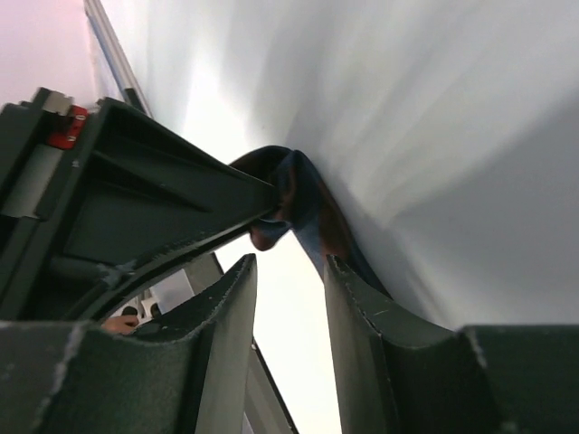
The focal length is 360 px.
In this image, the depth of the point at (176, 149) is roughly 5.9 inches.
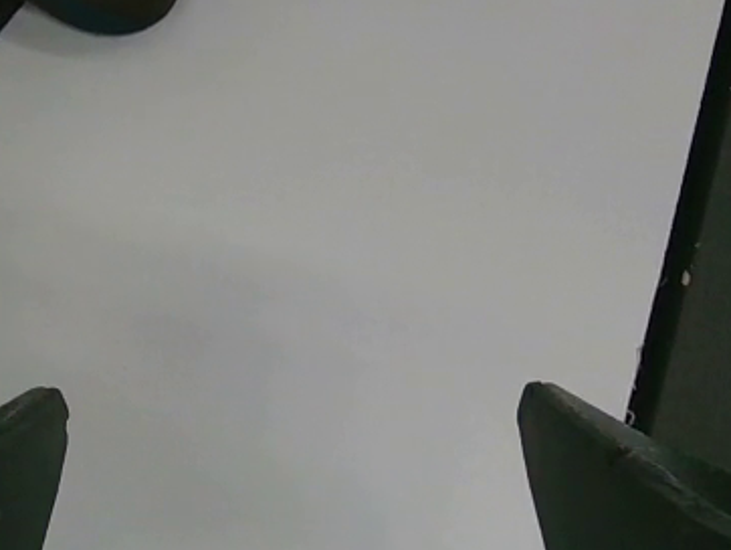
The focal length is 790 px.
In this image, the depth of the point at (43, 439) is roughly 5.2 inches.
